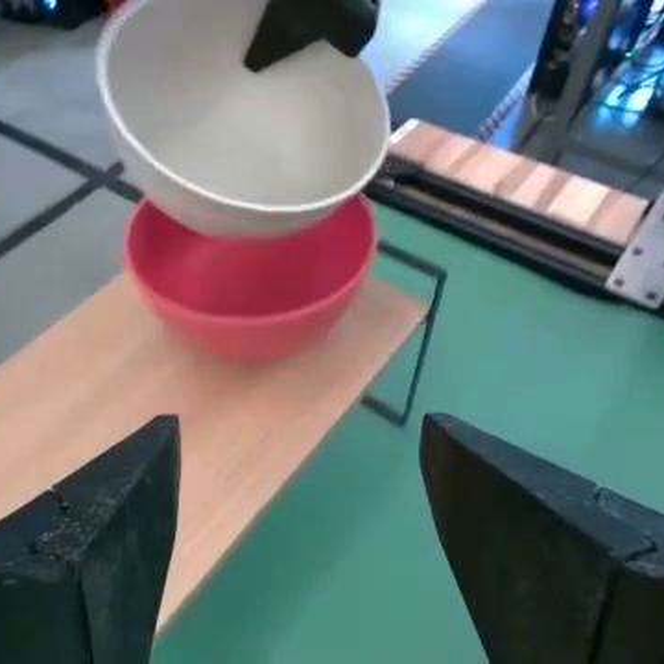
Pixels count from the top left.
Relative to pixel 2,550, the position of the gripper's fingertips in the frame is higher.
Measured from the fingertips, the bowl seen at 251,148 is 11 inches away.
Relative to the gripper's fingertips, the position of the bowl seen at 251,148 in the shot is higher.
